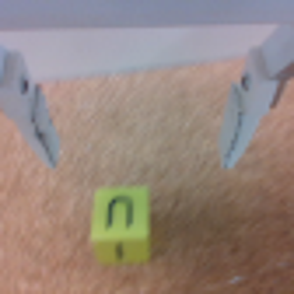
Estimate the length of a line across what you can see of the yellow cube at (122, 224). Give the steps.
Real size ≈ 3.3 cm
Edge pixels: (92, 224), (148, 224)
Size in pixels = 148 − 92 = 56 px
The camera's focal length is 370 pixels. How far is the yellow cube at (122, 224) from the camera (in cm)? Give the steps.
Distance = focal length × real size ÷ size in pixels = 370 × 3.3 ÷ 56 = 21.8 cm
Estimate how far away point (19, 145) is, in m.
0.304
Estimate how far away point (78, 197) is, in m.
0.273
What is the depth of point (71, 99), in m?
0.334
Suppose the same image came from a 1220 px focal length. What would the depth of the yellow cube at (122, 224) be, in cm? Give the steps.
Distance = focal length × real size ÷ size in pixels = 1220 × 3.3 ÷ 56 = 71.9 cm
